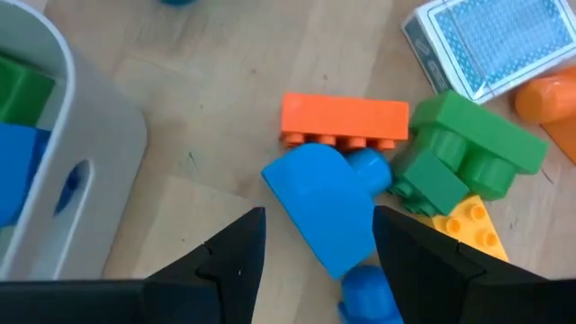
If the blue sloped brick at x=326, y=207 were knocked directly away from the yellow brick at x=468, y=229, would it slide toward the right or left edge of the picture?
Left
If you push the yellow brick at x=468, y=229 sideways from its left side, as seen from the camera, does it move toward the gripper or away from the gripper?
Away from the gripper
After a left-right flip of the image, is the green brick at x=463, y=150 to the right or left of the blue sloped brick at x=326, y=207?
Left
